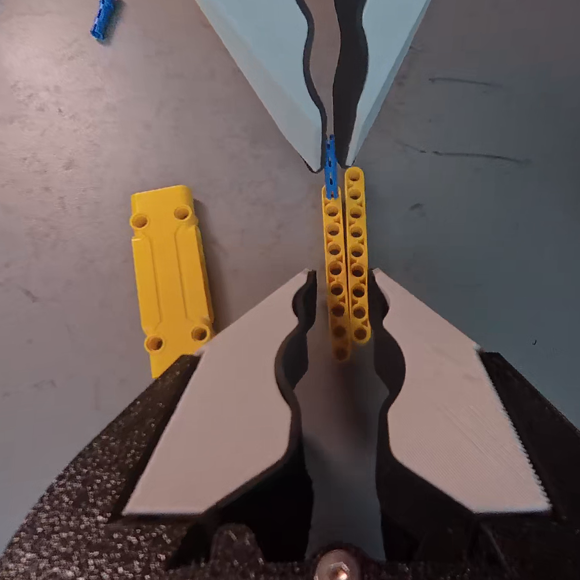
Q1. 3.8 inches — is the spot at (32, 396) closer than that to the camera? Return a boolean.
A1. False

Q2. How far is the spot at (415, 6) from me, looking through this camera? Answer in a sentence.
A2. The camera is 4.2 inches from the spot at (415, 6).

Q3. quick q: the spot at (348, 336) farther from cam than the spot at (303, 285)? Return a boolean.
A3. True

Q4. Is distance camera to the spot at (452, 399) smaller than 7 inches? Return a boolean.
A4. True

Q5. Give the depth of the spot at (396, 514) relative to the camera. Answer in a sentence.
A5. I'd say 2.9 inches.

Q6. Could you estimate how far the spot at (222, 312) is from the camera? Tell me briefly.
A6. Maybe 6.4 inches.

